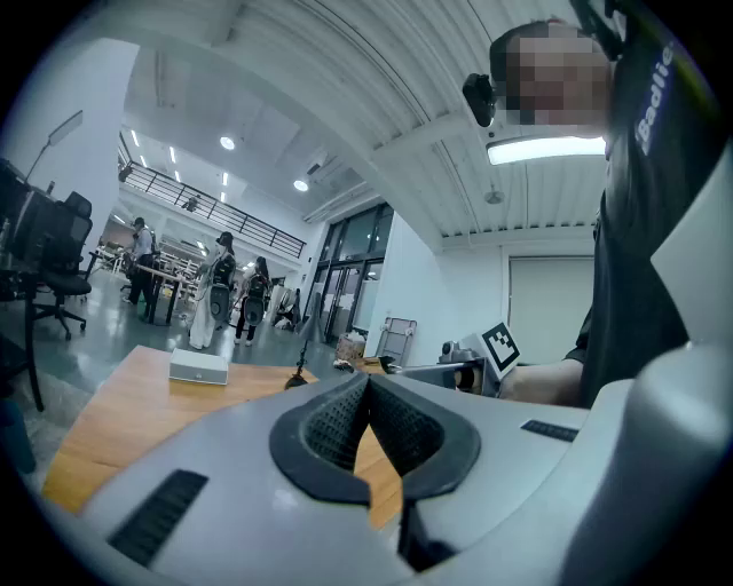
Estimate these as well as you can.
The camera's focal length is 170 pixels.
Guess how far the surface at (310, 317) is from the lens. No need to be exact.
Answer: 0.85 metres
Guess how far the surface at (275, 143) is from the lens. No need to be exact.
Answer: 3.19 metres
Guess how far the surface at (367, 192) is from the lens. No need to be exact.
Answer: 4.42 metres
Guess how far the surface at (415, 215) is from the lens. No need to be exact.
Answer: 2.21 metres
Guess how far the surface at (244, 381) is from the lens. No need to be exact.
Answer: 0.66 metres
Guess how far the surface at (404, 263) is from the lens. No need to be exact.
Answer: 3.37 metres
